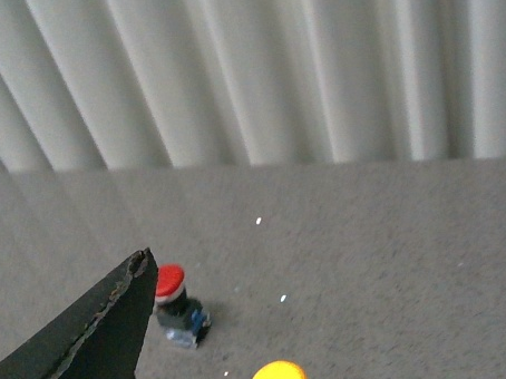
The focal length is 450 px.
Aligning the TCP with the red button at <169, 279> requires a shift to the left.
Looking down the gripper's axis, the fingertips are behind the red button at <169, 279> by 21.4cm.
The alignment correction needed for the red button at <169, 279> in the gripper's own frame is 11.2cm left and 21.9cm down.
